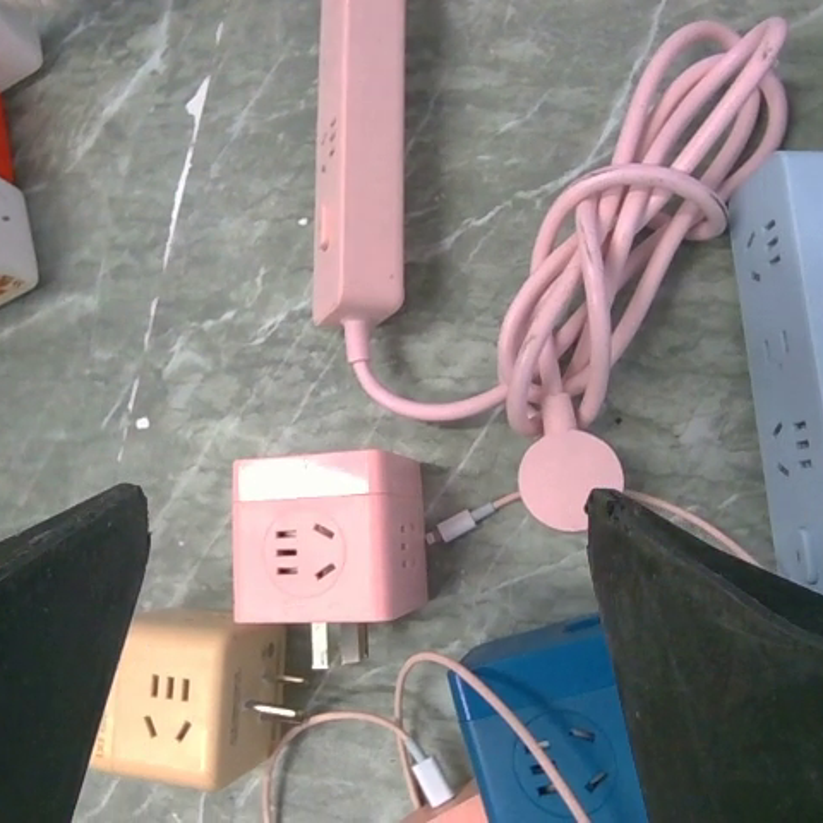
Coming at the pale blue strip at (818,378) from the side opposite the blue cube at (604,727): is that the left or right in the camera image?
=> Right
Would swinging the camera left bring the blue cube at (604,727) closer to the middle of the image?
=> No
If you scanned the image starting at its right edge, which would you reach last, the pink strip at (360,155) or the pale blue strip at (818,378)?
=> The pink strip
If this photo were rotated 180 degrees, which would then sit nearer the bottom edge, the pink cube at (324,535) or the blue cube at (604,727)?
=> The pink cube
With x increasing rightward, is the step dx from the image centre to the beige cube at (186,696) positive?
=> No
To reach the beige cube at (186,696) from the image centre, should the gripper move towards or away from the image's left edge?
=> Towards
